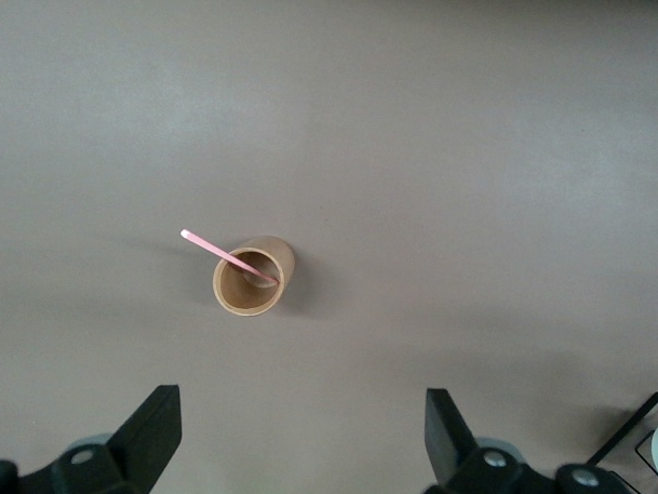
Assess if the spot at (x=102, y=334) is at a larger distance from the camera than the pinkish-red chopstick at (x=206, y=244). (Y/N) Y
Assess if the spot at (x=165, y=449) is at a larger distance from the camera than the spot at (x=614, y=418). (Y/N) N
If I'm looking through this camera, how far away is the orange-brown cup at (x=251, y=279)? 57.6 centimeters
The spot at (x=71, y=359) from the spot at (x=96, y=247), distance? 18.2 centimeters
i need the depth for the spot at (x=71, y=359) 63.9 centimeters
Any idea how far the orange-brown cup at (x=251, y=279) is from the pinkish-red chopstick at (x=206, y=244)? 16.2 centimeters
